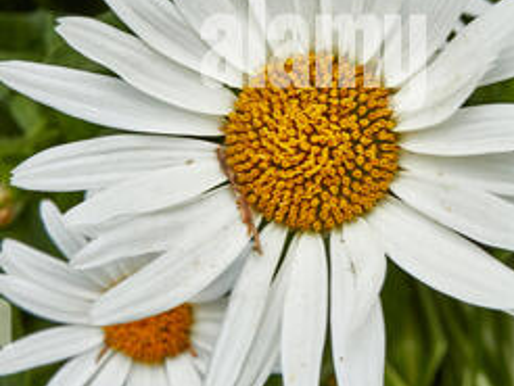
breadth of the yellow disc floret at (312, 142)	25 millimeters
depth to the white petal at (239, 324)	243 millimeters
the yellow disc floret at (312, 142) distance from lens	248 millimeters
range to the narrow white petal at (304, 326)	244 millimeters
